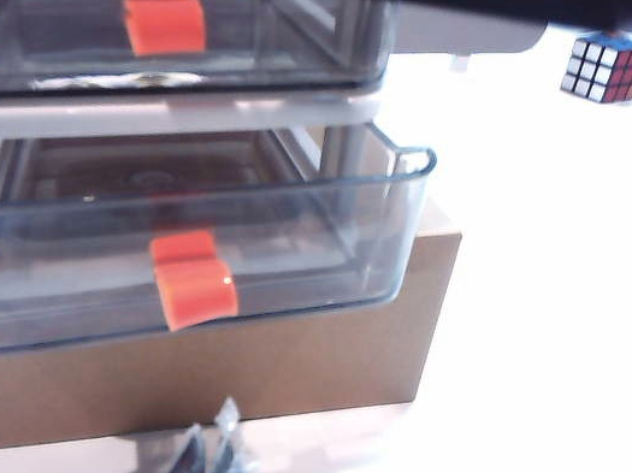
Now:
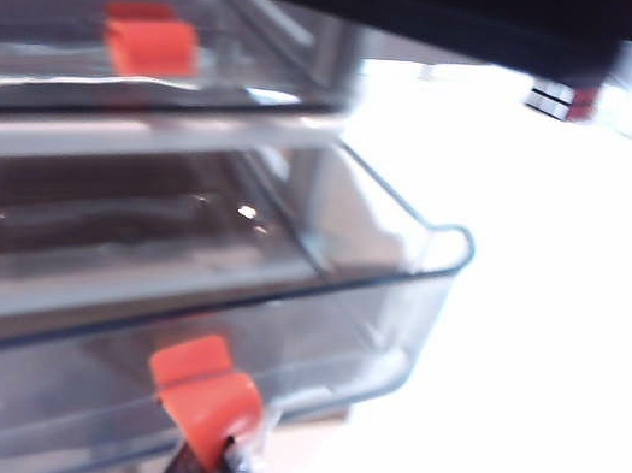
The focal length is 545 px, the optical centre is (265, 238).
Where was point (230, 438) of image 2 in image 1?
moved
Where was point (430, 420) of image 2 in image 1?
[502, 400]
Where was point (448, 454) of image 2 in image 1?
[522, 433]
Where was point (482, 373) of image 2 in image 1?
[553, 355]
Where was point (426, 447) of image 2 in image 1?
[499, 426]
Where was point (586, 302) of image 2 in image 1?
out of view
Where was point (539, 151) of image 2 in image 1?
[601, 136]
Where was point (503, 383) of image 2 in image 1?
[577, 364]
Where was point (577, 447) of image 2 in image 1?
out of view
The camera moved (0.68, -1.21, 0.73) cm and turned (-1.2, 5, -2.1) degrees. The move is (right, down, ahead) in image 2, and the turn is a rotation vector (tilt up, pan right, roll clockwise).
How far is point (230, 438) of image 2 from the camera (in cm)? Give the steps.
In image 1: it moved, so can't triangulate
Estimated depth ≈ 9.2 cm
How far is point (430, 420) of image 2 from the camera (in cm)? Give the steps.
In image 1: (502, 400)
Lens distortion: small
With the camera's turn undone = (502, 400) rotated by (1.2, -5, 2.1) degrees = (441, 390)
Shift in y = 390 - 420 = -30 px
Pixels from centre = 390 - 238 = 152 px
Depth = (focal length * move down - pixels from centre * move ahead) / shift = (545 * (-1.21) - 152 * 0.73) / (-30) = (-659.45 - 110.96) / (-30) = -770.41 / (-30) = 25.7 cm
